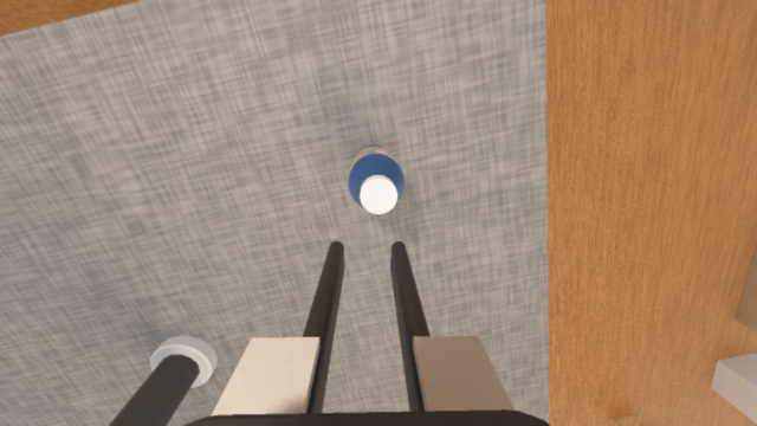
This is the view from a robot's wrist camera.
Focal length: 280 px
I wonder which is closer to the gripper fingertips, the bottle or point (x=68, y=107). The bottle is nearest.
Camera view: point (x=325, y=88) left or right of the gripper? I'd say left.
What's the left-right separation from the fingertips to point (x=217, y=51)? Approximately 16.4 cm to the left.
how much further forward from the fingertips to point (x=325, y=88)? 23.4 cm along the approach axis.
